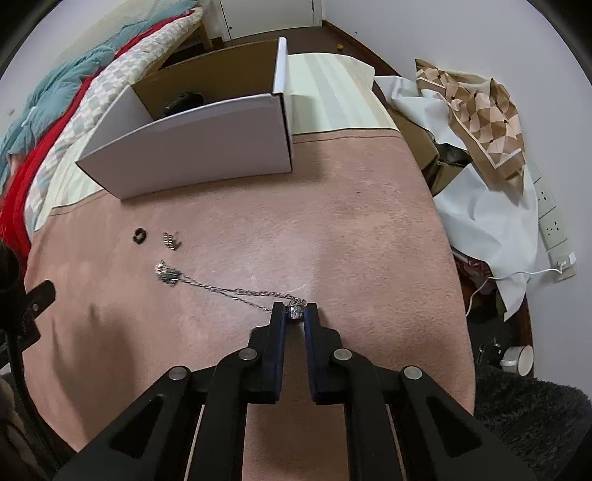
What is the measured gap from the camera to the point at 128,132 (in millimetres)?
171

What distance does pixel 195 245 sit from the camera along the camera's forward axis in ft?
0.501

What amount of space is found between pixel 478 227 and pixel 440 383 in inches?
19.12

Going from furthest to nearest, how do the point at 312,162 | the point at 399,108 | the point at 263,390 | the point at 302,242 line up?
the point at 399,108
the point at 312,162
the point at 302,242
the point at 263,390

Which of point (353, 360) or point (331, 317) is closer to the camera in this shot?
point (353, 360)

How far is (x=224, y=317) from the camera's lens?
0.440ft

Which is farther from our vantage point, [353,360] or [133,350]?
[133,350]

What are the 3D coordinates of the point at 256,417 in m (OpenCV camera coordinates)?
(-0.022, 0.101, 0.111)

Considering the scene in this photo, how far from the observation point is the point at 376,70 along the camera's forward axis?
3.140 ft

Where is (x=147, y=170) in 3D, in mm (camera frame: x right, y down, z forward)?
(-115, -64, 145)

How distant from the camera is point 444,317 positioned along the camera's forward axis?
12.0 cm

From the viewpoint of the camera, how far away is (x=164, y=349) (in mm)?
129

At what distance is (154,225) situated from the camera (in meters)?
0.163

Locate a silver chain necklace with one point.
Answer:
(236, 290)

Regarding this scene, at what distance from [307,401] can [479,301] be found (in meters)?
0.658

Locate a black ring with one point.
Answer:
(138,236)

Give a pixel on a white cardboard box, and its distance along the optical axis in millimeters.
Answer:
(192, 147), 132 millimeters

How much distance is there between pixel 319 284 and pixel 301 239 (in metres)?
0.031

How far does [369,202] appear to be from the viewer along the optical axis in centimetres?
15.2

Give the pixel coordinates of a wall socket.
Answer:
(551,225)

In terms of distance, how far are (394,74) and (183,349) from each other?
1.347 metres
